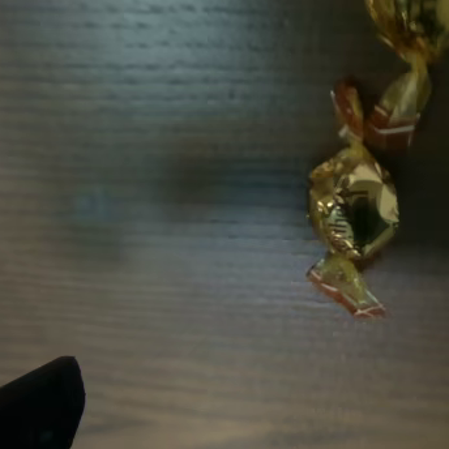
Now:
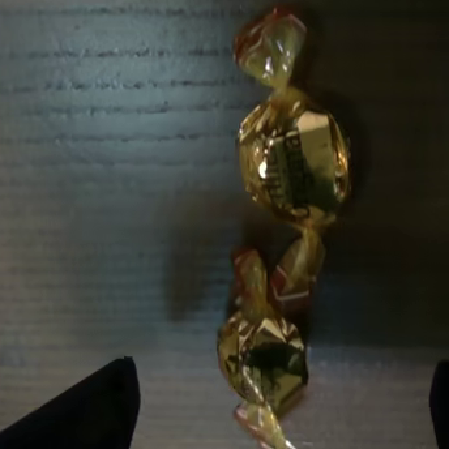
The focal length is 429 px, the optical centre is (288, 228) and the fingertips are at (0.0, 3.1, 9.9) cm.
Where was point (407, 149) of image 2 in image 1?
out of view
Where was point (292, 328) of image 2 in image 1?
[386, 174]
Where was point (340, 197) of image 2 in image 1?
out of view
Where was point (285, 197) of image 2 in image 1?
[411, 5]
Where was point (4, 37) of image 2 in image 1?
out of view
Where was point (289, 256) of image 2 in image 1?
[391, 92]
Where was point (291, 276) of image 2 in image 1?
[398, 108]
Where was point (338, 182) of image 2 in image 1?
out of view
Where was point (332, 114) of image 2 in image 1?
out of view
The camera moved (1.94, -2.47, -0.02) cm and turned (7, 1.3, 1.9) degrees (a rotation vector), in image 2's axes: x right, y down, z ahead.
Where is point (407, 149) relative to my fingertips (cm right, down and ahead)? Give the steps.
Match in image 1: out of view, so can't triangulate
Estimated depth ~ 9.3 cm
Right of the camera = (x - centre x) * depth / focal length = (407 - 288) * 9.3 / 429 = 2.6 cm
Down from the camera = (y - centre y) * depth / focal length = (149 - 228) * 9.3 / 429 = -1.7 cm
From the fingertips = (right, down, depth) - fingertips = (2.6, -1.7, 9.3) - (0.0, 3.1, 9.9) = (2.6, -4.8, -0.6) cm
If I closed now, would that point be between the fingertips? no
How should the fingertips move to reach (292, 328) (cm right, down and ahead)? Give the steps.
Match in image 1: (386, 174)
Lens distortion: small
Corrected for the turn = (386, 174) rotated by (-7, -1.3, -1.9) degrees = (374, 224)
Shift in y = 224 - 328 = -104 px
Pixels from centre = 224 - 228 = -4 px
Depth = (focal length * move down - pixels from centre * move ahead) / shift = (429 * (-2.47) - (-4) * (-0.02)) / (-104) = (-1059.63 - 0.08) / (-104) = -1059.71 / (-104) = 10.2 cm
Right of the camera = (x - centre x) * depth / focal length = (292 - 288) * 10.2 / 429 = 0.1 cm
Down from the camera = (y - centre y) * depth / focal length = (328 - 228) * 10.2 / 429 = 2.4 cm
From the fingertips = (right, down, depth) - fingertips = (0.1, 2.4, 10.2) - (0.0, 3.1, 9.9) = (0.1, -0.7, 0.3) cm
If I closed now, would that point be between the fingertips? maybe
